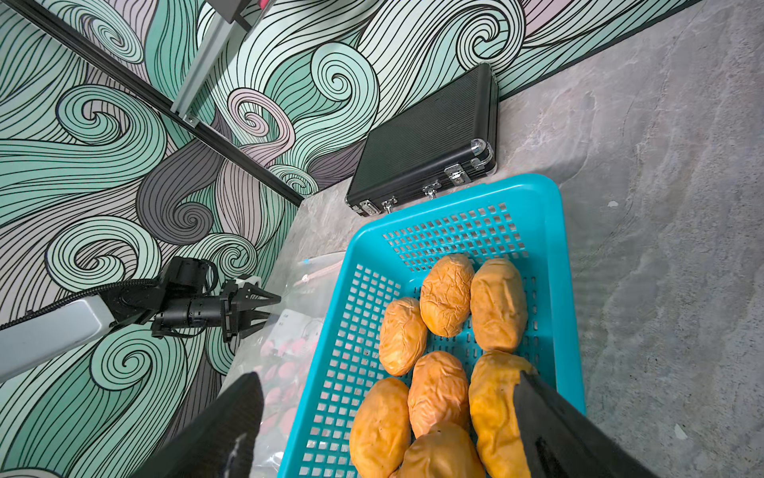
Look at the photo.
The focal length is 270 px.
Horizontal direction for moving the teal basket at (x=499, y=220) to the potato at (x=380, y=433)? (left/right) Answer: left
What's the horizontal direction, as seen in this image, that the black case at (x=428, y=150) should be moved to line up with the gripper? Answer: left
If someone dragged the teal basket at (x=499, y=220) to the black case at (x=428, y=150), would that drag bring the object closer to the camera or farther from it? Answer: farther
On screen, relative to the potato, is the teal basket at (x=499, y=220) up or down? Answer: up
is the potato down or up from the black case at (x=428, y=150) in the photo? one word answer Answer: down
When the black case at (x=428, y=150) is the comparison point, does the potato sit farther from the camera or closer to it? Answer: closer
